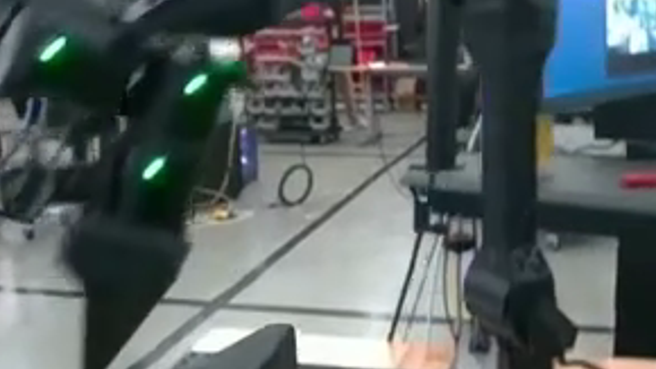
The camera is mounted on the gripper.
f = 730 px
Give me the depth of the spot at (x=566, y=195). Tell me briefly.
The spot at (x=566, y=195) appears at a camera distance of 0.98 m.
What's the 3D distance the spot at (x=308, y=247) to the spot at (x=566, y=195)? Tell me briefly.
Measured in 3D, the distance from the spot at (x=308, y=247) to the spot at (x=566, y=195) is 3.21 m.
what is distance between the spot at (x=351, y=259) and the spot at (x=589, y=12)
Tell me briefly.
The straight-line distance between the spot at (x=351, y=259) and the spot at (x=589, y=12) is 2.97 m.
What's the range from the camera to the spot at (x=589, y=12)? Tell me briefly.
The spot at (x=589, y=12) appears at a camera distance of 0.99 m.
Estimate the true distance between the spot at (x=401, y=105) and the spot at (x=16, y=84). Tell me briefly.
The distance from the spot at (x=401, y=105) to the spot at (x=16, y=84) is 5.63 m.
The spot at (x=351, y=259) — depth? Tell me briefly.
The estimated depth of the spot at (x=351, y=259) from the camera is 3.88 m.
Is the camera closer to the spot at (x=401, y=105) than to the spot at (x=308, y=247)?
No
